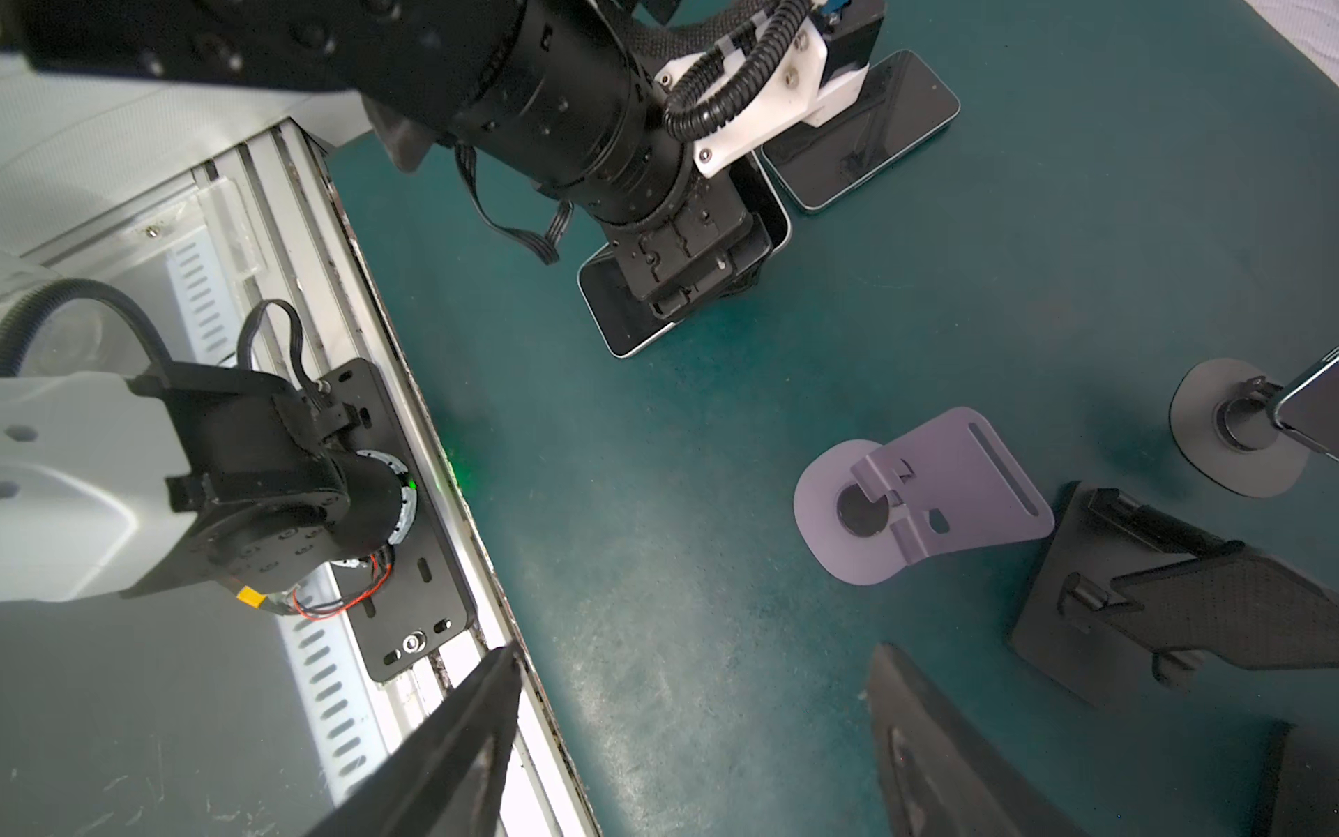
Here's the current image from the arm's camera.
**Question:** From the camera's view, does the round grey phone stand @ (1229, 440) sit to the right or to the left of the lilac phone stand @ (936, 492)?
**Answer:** right

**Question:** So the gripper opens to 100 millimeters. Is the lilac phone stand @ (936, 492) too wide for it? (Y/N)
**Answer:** N

